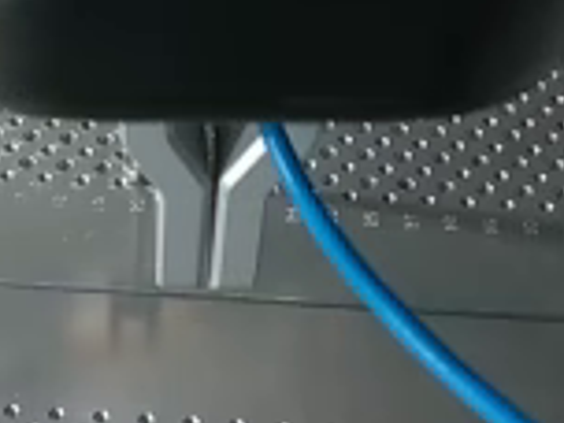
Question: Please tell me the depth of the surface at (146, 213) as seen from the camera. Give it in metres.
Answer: Roughly 0.571 m.

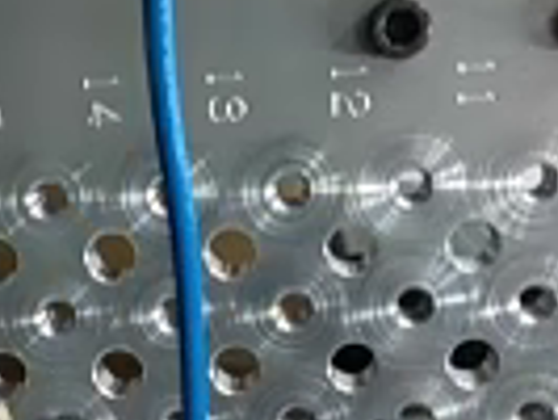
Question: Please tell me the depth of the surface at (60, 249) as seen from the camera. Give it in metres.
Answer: Roughly 0.209 m.

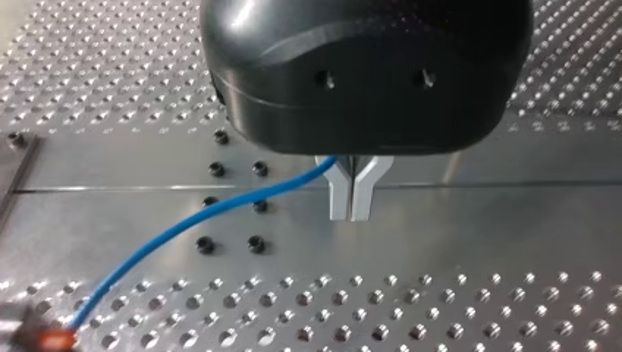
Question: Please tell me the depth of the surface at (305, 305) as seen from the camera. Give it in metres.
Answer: Roughly 0.246 m.

